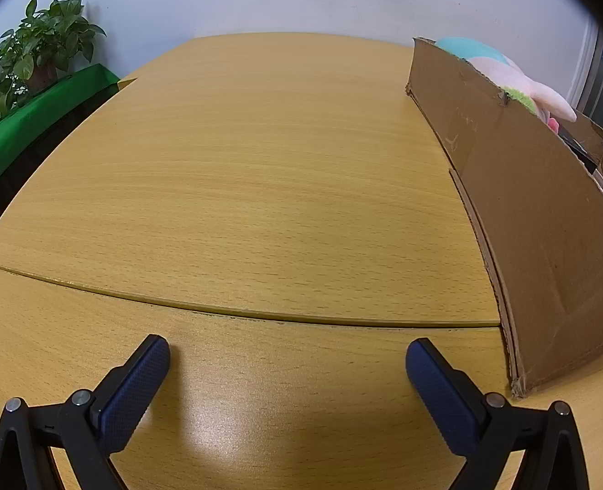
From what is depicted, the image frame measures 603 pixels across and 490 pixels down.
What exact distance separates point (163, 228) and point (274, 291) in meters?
0.07

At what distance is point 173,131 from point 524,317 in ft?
0.92

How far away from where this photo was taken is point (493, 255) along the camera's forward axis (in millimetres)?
136

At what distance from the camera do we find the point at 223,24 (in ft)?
1.91

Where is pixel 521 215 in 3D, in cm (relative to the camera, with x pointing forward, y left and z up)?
(11.0, -11.2, 1.6)

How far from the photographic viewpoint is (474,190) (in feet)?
0.53

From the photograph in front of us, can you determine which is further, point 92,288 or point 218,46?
point 218,46

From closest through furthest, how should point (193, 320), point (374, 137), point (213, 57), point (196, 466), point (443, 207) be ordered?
1. point (196, 466)
2. point (193, 320)
3. point (443, 207)
4. point (374, 137)
5. point (213, 57)

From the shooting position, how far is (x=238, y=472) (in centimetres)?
7.6

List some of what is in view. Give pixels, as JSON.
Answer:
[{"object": "cardboard box", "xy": [535, 213]}]

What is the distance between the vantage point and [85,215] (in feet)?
0.49

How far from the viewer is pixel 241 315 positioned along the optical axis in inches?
4.60

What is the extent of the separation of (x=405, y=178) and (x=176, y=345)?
17.1 centimetres

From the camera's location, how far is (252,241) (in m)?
0.14

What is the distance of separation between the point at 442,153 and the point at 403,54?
47.8cm

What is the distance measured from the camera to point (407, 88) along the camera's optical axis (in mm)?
299

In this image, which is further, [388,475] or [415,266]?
[415,266]

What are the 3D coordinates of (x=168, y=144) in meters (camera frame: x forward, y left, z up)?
(0.201, 0.107, 0.083)
